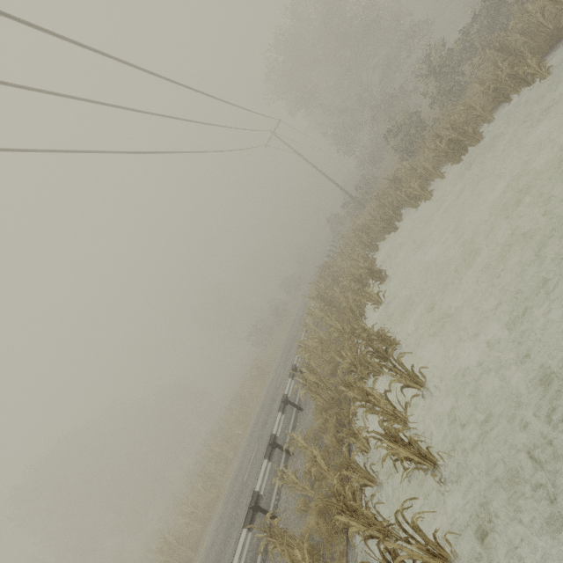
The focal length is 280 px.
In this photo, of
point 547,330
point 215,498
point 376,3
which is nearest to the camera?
point 547,330

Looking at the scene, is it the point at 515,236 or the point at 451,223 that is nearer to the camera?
the point at 515,236

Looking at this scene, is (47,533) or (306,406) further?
(47,533)

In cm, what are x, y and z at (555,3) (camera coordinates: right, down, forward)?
(863, -874, 887)

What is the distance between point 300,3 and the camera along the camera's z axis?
87.1 ft

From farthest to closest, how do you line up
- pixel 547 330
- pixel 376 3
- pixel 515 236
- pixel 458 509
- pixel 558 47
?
pixel 376 3
pixel 558 47
pixel 515 236
pixel 547 330
pixel 458 509

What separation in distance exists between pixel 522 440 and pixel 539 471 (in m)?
0.48

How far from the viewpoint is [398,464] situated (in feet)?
20.9

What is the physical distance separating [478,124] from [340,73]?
20.5 metres

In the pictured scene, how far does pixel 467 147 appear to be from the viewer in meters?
11.8

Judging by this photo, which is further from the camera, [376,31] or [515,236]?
[376,31]

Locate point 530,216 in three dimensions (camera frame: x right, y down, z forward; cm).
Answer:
(629, -163, 710)

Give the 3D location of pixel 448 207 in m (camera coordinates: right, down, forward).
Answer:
(6.95, -3.10, 11.74)

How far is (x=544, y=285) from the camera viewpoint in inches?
220

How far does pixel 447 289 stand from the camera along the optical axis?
8.64 metres

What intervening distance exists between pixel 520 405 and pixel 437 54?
774 inches

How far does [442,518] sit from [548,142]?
1002 centimetres

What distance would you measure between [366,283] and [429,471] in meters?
9.46

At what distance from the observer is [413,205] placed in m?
14.2

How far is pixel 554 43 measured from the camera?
10.3 metres

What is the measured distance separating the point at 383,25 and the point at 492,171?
25331mm
